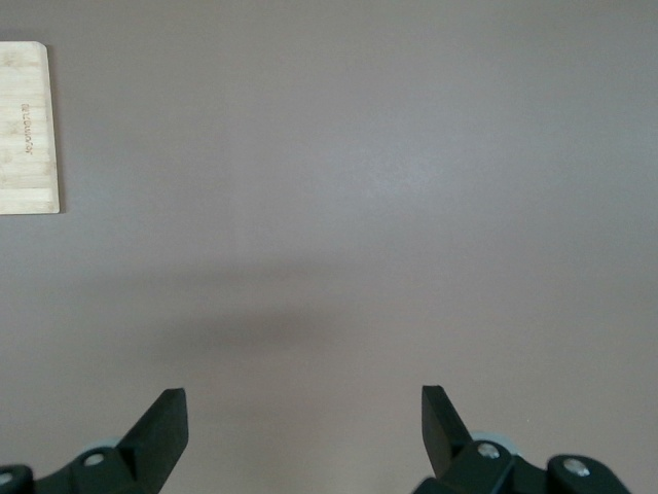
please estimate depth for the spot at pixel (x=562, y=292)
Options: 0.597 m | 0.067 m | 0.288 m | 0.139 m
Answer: 0.597 m
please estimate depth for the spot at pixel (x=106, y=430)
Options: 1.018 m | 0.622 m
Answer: 0.622 m
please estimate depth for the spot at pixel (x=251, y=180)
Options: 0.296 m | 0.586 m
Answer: 0.586 m
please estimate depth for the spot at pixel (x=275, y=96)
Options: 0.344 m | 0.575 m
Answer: 0.575 m
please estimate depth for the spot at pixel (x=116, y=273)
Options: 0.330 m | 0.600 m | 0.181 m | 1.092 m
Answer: 0.600 m
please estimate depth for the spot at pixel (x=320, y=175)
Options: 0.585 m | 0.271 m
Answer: 0.585 m
